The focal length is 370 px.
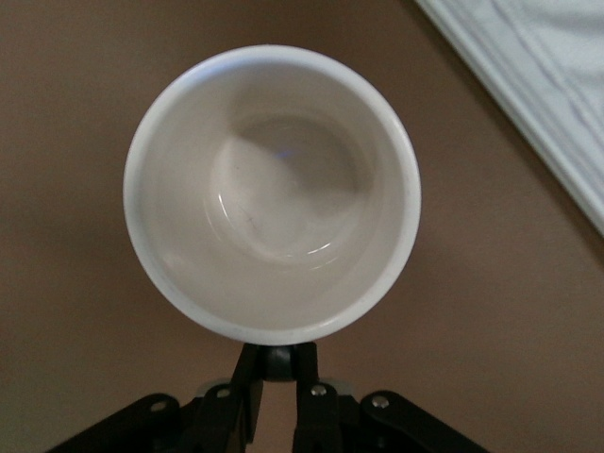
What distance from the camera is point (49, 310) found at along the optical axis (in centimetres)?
27.6

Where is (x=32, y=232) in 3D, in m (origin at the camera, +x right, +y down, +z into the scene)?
(-0.209, 0.004, 0.278)

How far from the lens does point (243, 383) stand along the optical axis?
0.410ft

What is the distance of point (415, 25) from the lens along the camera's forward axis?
0.835ft

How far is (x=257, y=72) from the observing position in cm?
12.8

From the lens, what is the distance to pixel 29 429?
0.277 m

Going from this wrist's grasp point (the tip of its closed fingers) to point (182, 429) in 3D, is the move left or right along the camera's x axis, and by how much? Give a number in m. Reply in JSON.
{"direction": "left", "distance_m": 0.025}

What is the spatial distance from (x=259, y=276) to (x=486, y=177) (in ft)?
0.573

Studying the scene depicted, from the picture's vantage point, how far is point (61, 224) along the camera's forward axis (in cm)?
27.6

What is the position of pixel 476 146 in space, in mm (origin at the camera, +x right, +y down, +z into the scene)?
(119, -56, 251)

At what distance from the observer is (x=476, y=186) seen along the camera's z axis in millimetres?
251

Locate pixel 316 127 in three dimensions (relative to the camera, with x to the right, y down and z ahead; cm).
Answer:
(0.6, -5.0, 18.4)

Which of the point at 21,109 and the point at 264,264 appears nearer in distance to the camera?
the point at 264,264

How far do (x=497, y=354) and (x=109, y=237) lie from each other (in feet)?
0.954

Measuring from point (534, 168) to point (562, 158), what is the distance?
0.062ft

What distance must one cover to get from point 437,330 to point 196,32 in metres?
0.276

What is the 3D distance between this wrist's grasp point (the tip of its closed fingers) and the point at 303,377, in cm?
3.7

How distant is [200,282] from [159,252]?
0.070ft

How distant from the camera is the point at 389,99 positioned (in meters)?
0.256

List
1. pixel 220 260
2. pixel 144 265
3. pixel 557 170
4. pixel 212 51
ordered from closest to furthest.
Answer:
1. pixel 144 265
2. pixel 220 260
3. pixel 557 170
4. pixel 212 51

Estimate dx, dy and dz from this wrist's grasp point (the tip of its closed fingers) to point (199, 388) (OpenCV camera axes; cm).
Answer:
(-6.3, 5.4, 9.4)

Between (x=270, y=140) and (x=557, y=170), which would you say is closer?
(x=270, y=140)

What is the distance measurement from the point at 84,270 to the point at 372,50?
0.875 ft

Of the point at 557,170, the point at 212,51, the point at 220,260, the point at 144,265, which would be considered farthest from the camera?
the point at 212,51

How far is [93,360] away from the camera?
27.3 cm

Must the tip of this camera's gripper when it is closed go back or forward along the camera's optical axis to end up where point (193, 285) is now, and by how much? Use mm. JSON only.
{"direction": "back", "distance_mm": 23}

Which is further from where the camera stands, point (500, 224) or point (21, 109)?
point (21, 109)
